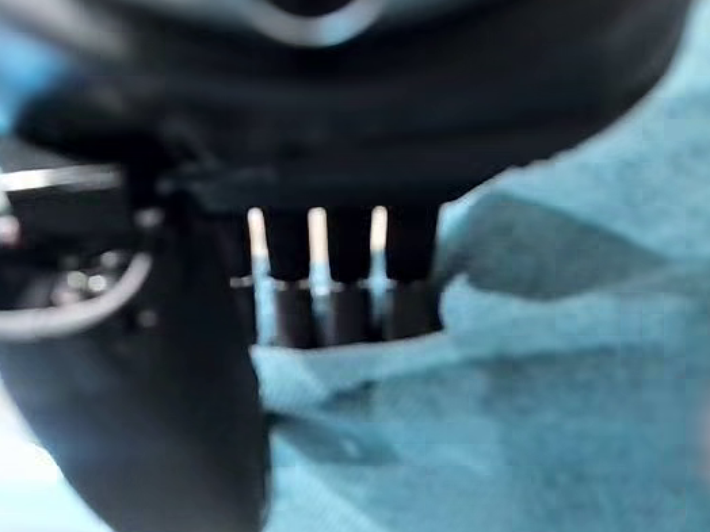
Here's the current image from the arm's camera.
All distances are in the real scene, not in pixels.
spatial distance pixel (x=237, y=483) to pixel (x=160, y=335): 4.0 cm
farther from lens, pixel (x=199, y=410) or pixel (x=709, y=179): Pixel (x=709, y=179)
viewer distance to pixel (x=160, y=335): 5.9 cm
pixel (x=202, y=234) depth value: 6.3 cm
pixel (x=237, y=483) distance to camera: 8.0 cm
